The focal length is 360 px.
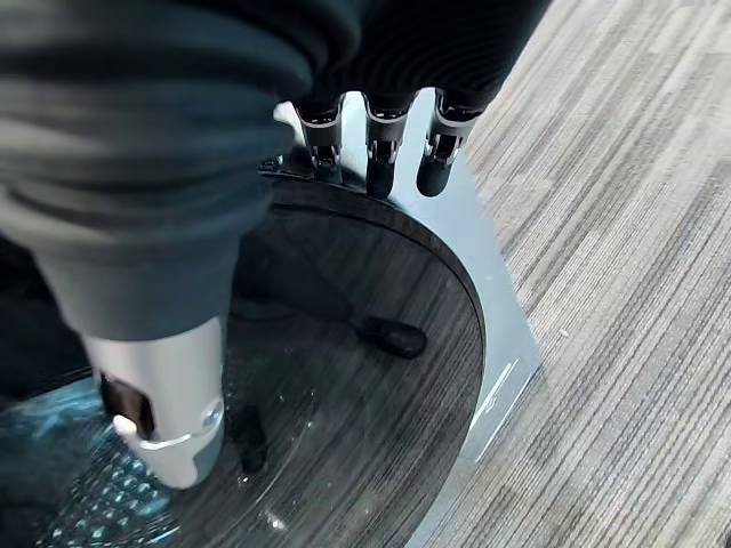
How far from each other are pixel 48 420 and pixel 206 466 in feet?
0.335

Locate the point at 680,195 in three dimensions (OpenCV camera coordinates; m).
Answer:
(0.488, -0.142, 0.527)

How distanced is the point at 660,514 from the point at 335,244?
51.1 cm

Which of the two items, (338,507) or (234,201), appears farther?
(338,507)

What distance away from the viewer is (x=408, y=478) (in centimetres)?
28.9

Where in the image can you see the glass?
[344, 378]

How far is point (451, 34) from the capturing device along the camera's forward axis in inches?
2.67

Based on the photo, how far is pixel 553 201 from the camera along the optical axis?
626 millimetres

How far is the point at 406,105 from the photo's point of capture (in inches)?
4.88

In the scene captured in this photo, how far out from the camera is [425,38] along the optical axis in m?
0.068

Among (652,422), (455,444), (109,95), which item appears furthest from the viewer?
(652,422)

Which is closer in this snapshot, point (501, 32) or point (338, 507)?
point (501, 32)

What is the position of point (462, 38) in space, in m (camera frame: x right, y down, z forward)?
(0.022, -0.048, 0.069)

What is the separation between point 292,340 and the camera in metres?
0.184

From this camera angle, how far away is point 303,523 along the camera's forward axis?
0.774 ft

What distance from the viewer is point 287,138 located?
0.069 meters

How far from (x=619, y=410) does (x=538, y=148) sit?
1.580 feet

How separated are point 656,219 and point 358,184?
57.9cm
